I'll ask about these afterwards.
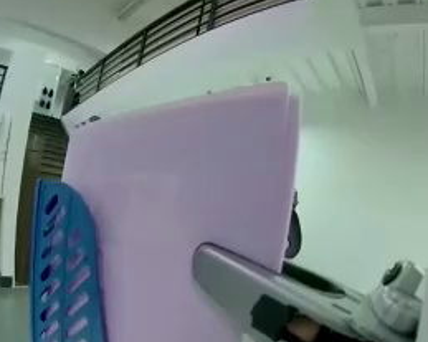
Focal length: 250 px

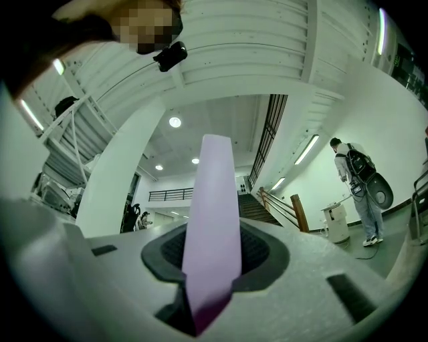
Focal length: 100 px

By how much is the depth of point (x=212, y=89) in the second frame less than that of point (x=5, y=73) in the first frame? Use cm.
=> 347cm
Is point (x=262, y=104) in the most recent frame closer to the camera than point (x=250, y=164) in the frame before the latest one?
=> nope
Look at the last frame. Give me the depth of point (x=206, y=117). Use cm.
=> 513cm
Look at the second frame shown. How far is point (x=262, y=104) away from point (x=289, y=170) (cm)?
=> 373cm
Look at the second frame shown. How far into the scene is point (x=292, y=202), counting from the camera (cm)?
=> 193cm
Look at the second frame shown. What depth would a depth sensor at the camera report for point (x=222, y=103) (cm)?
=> 466cm
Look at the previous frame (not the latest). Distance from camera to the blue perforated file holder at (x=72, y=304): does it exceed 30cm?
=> nope
